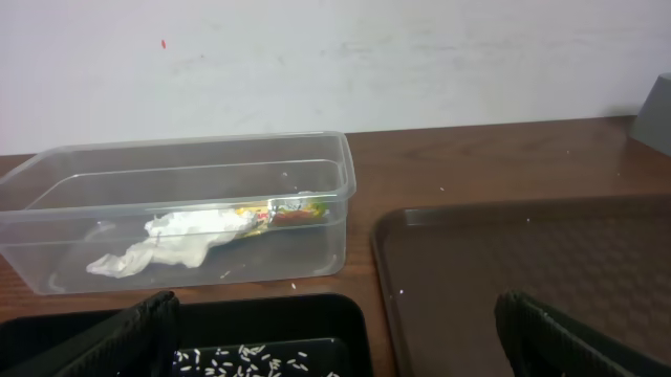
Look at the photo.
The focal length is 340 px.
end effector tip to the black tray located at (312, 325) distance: 18.3 cm
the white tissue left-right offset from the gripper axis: left by 11.7 cm
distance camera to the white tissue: 27.4 cm
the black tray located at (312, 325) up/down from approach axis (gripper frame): down by 13.8 cm
